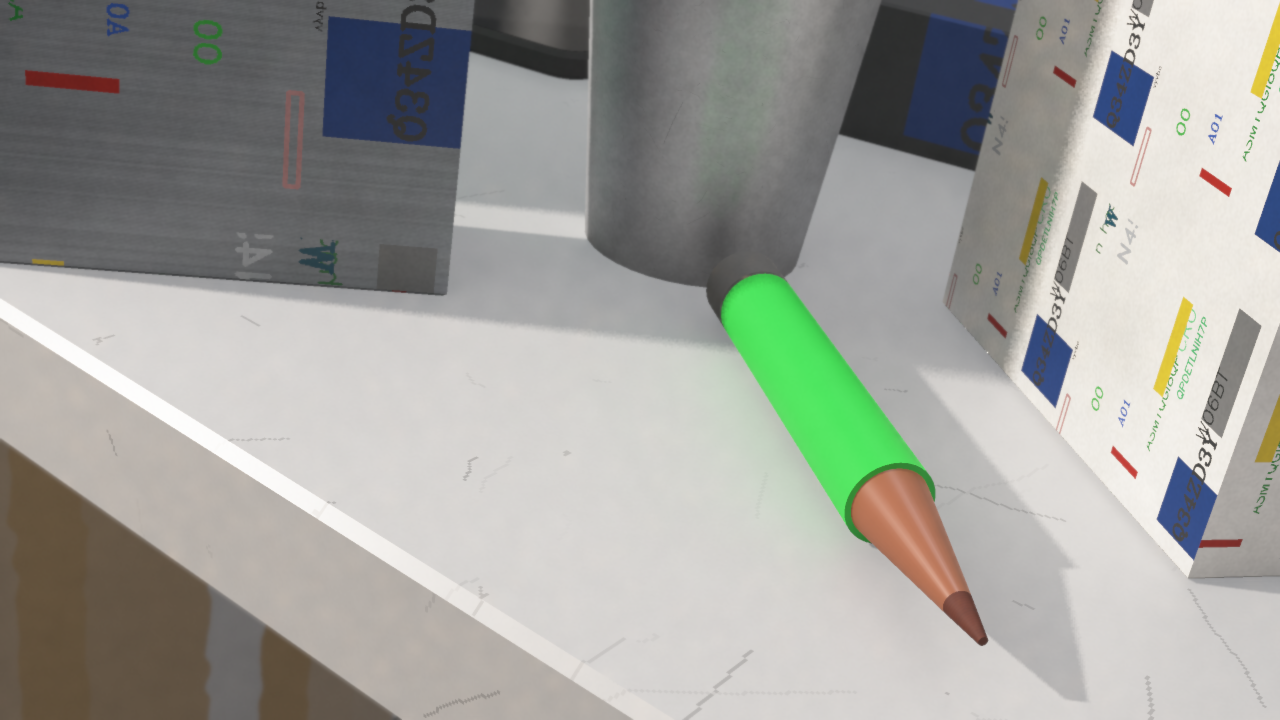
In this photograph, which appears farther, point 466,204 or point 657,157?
point 466,204

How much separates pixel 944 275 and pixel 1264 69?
12.3 cm

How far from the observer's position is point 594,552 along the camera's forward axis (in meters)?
0.240

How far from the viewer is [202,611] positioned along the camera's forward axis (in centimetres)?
123.6

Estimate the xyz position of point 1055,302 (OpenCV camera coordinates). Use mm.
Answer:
(78, -11, 296)

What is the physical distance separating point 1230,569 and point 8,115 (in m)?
0.224

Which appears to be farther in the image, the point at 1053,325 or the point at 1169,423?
the point at 1053,325

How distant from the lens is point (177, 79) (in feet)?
0.931

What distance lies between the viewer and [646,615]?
227mm

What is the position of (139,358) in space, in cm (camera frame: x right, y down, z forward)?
(-8.6, 0.0, 27.2)

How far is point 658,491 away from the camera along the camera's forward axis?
10.14 inches

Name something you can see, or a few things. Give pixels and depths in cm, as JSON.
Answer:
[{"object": "marker", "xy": [840, 430], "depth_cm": 25.6}]

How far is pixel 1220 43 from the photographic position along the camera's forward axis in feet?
0.817

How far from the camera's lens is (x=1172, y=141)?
261mm

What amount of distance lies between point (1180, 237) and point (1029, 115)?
2.22 inches

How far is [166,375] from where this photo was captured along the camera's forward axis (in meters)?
0.269

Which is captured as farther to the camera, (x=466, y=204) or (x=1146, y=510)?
(x=466, y=204)

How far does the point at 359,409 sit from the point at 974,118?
215 millimetres
